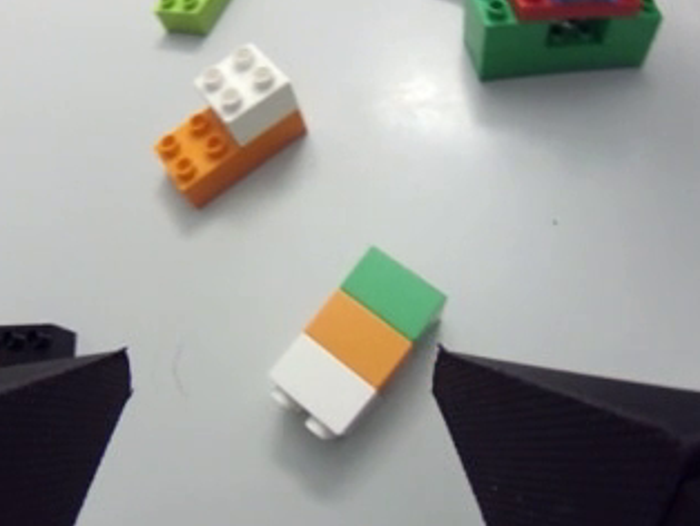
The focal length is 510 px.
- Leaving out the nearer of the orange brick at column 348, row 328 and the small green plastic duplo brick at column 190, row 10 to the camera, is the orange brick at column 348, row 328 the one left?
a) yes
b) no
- b
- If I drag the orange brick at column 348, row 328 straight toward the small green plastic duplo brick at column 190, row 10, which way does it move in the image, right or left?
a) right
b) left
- b
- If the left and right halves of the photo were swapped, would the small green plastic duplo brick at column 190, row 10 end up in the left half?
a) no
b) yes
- a
